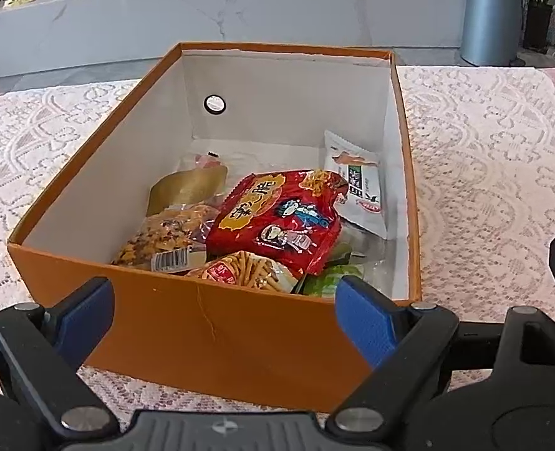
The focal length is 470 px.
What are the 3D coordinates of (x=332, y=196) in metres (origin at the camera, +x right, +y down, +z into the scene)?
(0.037, -0.019, 0.311)

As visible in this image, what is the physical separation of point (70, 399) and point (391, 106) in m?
0.353

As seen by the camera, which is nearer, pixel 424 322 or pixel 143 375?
pixel 424 322

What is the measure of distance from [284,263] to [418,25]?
171.4cm

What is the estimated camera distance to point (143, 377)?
0.280 metres

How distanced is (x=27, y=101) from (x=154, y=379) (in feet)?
1.665

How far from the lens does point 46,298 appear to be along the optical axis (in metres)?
0.237

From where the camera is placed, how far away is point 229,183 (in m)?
0.437

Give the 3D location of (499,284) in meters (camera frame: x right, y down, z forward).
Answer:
(0.178, 0.050, 0.342)

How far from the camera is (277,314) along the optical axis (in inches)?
7.99

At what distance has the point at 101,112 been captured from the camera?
0.561m

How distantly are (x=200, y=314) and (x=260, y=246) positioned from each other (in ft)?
0.304

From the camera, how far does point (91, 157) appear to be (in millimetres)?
294

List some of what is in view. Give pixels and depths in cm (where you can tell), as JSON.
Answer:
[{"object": "green packet", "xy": [331, 277]}, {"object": "orange cardboard box", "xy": [222, 337], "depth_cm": 22.4}, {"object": "white sachet", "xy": [357, 184]}, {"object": "lace-covered table", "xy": [502, 156]}, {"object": "gold pouch", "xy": [184, 184], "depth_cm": 36.9}, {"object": "red noodle packet", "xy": [275, 222], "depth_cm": 30.7}]

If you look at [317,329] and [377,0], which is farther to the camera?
[377,0]

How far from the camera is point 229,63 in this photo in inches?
17.01

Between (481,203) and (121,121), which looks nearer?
(121,121)

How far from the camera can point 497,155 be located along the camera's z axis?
1.555 feet
